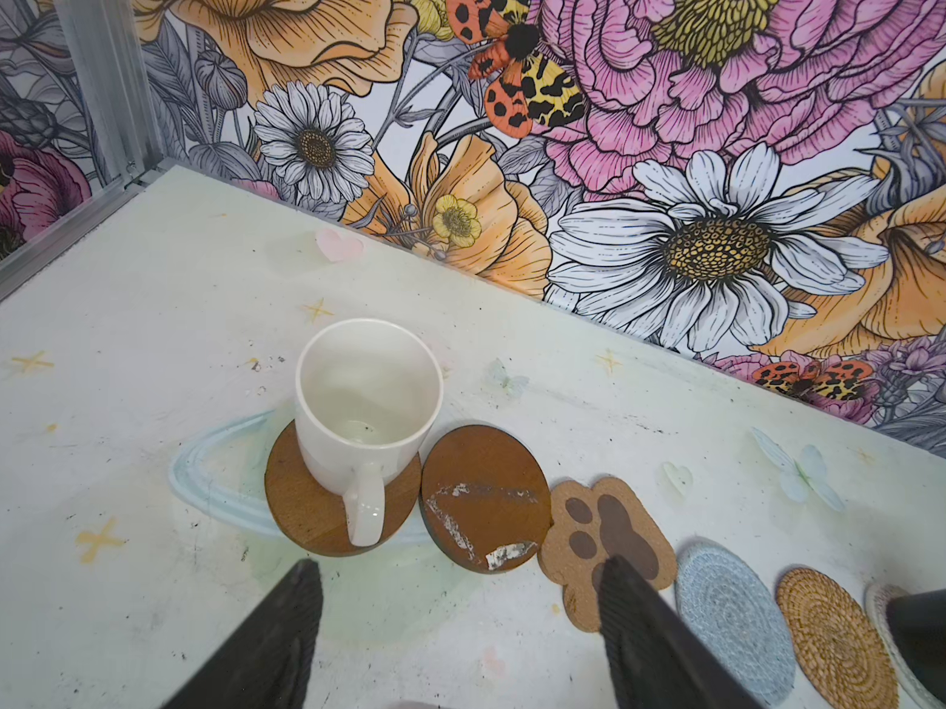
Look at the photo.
Operator: Fingertips to the brown coaster at [484, 480]: how far?
Options: 240 millimeters | 467 millimeters
Robot: 240 millimeters
Operator: Is the plain white handled mug less than 100 millimeters from where the fingers end?
Options: No | Yes
Robot: No
